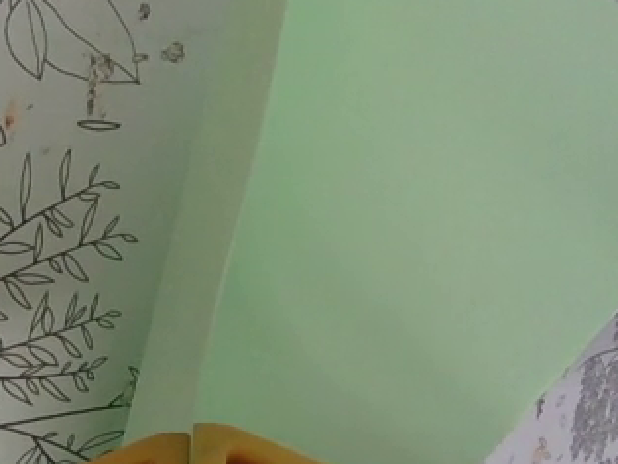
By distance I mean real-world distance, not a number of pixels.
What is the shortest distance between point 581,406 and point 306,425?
0.695 ft

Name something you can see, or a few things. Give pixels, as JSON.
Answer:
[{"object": "paper plane", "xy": [439, 219]}]

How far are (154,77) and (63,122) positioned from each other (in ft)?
0.059

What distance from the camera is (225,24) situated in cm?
12.7

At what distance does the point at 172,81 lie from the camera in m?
0.122

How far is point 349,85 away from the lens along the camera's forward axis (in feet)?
0.432

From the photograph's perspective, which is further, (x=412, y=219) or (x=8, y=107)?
(x=412, y=219)

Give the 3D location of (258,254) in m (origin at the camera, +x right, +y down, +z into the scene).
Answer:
(-0.009, 0.004, 0.131)

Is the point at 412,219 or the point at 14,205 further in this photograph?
the point at 412,219

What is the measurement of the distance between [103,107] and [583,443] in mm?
287

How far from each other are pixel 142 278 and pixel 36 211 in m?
0.026

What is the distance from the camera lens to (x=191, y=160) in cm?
12.8

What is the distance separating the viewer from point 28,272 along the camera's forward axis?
11.1cm

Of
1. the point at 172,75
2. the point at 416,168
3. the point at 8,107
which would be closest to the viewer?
the point at 8,107

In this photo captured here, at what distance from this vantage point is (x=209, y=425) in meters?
0.093

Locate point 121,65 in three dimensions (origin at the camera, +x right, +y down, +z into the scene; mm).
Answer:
(-28, -25, 114)

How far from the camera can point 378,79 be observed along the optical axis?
13.4cm

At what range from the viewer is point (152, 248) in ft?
0.423
